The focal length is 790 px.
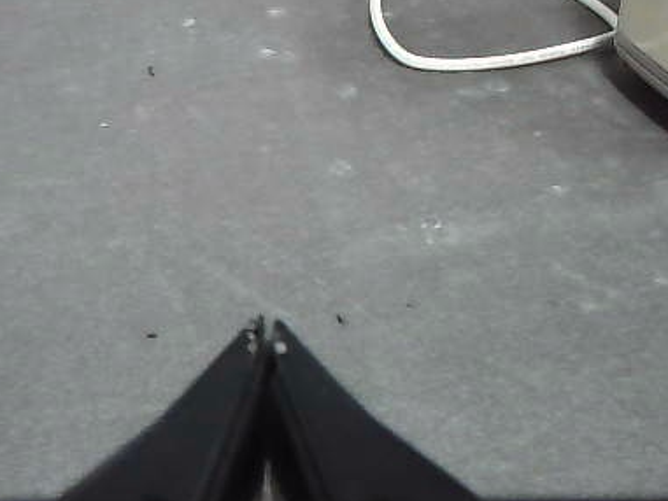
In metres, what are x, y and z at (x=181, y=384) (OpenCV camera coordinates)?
(-0.055, 0.049, 0.290)

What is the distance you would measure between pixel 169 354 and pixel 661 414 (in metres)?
0.17

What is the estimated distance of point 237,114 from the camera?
1.481 feet

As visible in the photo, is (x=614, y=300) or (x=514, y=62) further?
(x=514, y=62)

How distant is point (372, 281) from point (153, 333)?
9.2 centimetres

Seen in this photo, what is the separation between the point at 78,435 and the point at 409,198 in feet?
0.61

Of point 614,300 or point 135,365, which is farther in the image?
point 614,300

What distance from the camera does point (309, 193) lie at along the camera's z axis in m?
0.39

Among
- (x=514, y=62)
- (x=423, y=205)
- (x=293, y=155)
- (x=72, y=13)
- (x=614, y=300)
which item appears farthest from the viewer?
(x=72, y=13)

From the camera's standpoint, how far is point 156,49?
1.729ft

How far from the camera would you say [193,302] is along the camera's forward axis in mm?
326

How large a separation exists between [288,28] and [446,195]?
0.746ft

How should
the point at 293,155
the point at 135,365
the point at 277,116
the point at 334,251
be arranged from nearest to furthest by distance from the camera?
1. the point at 135,365
2. the point at 334,251
3. the point at 293,155
4. the point at 277,116

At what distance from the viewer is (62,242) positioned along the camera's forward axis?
0.36 metres

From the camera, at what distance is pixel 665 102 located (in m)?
0.45

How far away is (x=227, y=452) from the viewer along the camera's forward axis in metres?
0.09

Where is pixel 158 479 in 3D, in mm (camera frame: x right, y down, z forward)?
(-18, 24, 83)

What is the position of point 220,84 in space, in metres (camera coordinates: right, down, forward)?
(-0.070, -0.103, 0.483)

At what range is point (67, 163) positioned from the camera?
1.351 ft

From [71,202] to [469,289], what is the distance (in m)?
0.20

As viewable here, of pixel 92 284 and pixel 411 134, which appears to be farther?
pixel 411 134

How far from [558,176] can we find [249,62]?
21.6cm

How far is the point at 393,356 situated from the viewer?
0.988 ft
